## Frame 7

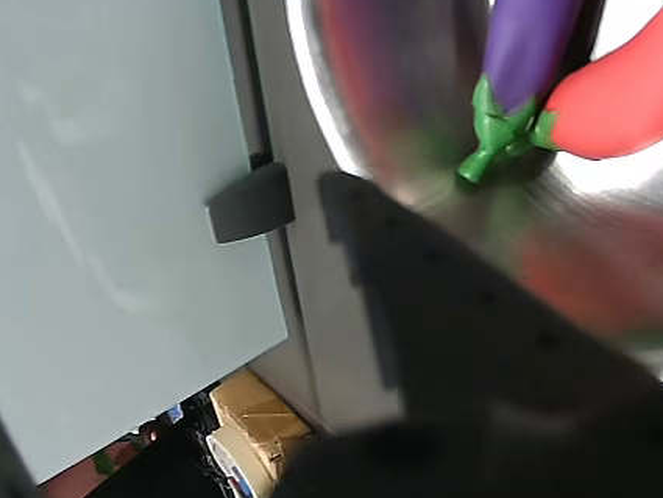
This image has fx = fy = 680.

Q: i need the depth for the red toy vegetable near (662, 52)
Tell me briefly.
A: Roughly 213 mm from the viewpoint.
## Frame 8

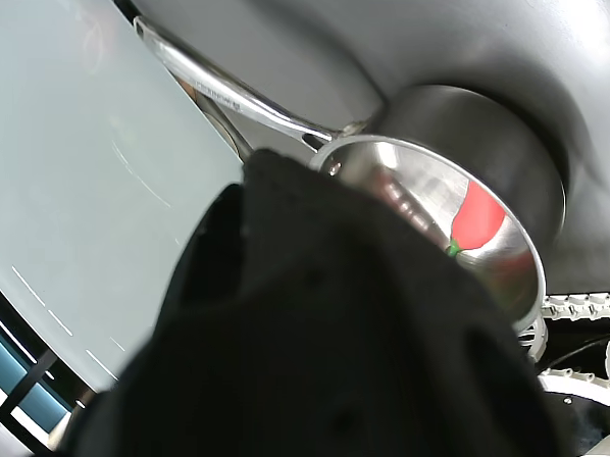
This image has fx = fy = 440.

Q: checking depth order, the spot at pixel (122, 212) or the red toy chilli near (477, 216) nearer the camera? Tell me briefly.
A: The red toy chilli near (477, 216).
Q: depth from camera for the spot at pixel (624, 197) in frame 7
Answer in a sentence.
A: That's 273 mm.
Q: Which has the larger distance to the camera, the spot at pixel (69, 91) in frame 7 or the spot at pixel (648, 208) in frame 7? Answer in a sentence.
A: That would be the spot at pixel (69, 91) in frame 7.
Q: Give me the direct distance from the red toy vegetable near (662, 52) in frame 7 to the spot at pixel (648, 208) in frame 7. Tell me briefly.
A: About 77 mm.
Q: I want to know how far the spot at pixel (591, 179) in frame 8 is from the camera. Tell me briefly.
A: Approximately 282 mm.
